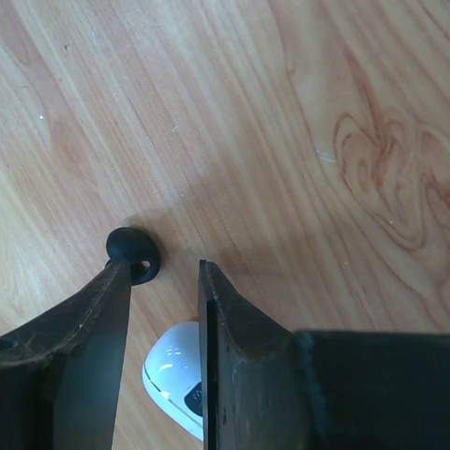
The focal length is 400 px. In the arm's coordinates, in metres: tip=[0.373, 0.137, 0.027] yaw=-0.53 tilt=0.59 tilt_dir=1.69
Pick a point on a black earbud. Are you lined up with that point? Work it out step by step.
Black earbud: at (133, 252)
Spot straight below the gripper: (173, 254)
Gap right in the picture ~ -0.013 m
Gap up in the picture ~ 0.003 m
Picture right, in the arm's axes = (cos(yaw), sin(yaw)) = (cos(-0.53), sin(-0.53)) = (0.863, -0.506)
Picture up, in the arm's axes = (-sin(yaw), cos(yaw)) = (0.506, 0.863)
Move = gap right * picture right + gap up * picture up = -0.013 * (0.863, -0.506) + 0.003 * (0.506, 0.863) = (-0.010, 0.009) m
Target = tip + move = (0.373, 0.137) + (-0.010, 0.009) = (0.363, 0.146) m
Length of the move = sqrt((-0.010)**2 + 0.009**2) = 0.013 m
Lined up (within 0.02 m)? 0.013 < 0.02, so yes
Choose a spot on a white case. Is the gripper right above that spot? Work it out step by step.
White case: at (179, 374)
Spot straight below the gripper: (173, 254)
Gap right in the picture ~ 0.011 m
Gap up in the picture ~ -0.039 m
Picture right, in the arm's axes = (cos(yaw), sin(yaw)) = (cos(-0.53), sin(-0.53)) = (0.863, -0.506)
Picture up, in the arm's axes = (-sin(yaw), cos(yaw)) = (0.506, 0.863)
Move = gap right * picture right + gap up * picture up = 0.011 * (0.863, -0.506) + (-0.039) * (0.506, 0.863) = (-0.010, -0.039) m
Target = tip + move = (0.373, 0.137) + (-0.010, -0.039) = (0.363, 0.098) m
Length of the move = sqrt((-0.010)**2 + (-0.039)**2) = 0.040 m
Lined up (within 0.02 m)? 0.040 >= 0.02, so no
